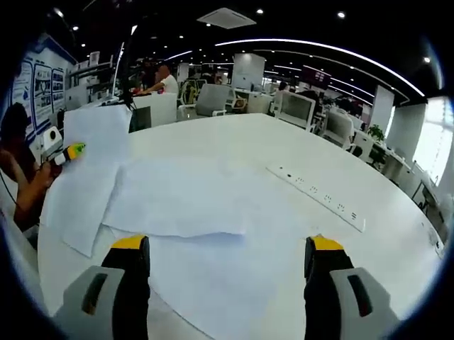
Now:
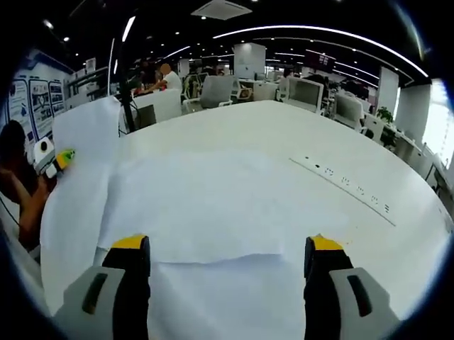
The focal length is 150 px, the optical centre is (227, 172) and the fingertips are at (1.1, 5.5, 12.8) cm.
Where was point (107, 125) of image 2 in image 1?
[119, 127]
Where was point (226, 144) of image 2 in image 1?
[214, 151]
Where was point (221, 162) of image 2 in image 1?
[208, 166]
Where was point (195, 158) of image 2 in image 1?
[186, 161]
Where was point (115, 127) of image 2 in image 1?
[125, 129]
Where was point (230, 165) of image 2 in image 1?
[215, 169]
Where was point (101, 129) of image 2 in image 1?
[115, 129]
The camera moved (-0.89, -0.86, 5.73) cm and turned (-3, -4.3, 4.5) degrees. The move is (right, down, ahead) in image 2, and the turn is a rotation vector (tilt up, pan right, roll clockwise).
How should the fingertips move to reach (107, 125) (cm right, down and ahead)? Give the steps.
Match in image 1: (119, 127)
Lens distortion: too large to triangulate
Estimated depth ≈ 14.8 cm
Right of the camera ≈ -16.4 cm
Down from the camera ≈ -6.3 cm
Offset = (right, down, depth) - fingertips = (-16.4, -6.3, 14.8) - (1.1, 5.5, 12.8) = (-17.5, -11.8, 2.0) cm
Between the fingers? no
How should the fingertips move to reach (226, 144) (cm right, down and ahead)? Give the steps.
Match in image 1: (214, 151)
Lens distortion: small
With the camera's turn undone = (214, 151) rotated by (3, 4.3, -4.5) degrees = (223, 144)
Parallax in x = 223 - 226 = -3 px, too small to triangulate
Estimated depth ≈ 34.6 cm
Right of the camera = (x - centre x) * depth / focal length = (226 - 227) * 34.6 / 150 = -0.2 cm
Down from the camera = (y - centre y) * depth / focal length = (144 - 172) * 34.6 / 150 = -6.5 cm
Offset = (right, down, depth) - fingertips = (-0.2, -6.5, 34.6) - (1.1, 5.5, 12.8) = (-1.3, -12.0, 21.8) cm
Between the fingers? no
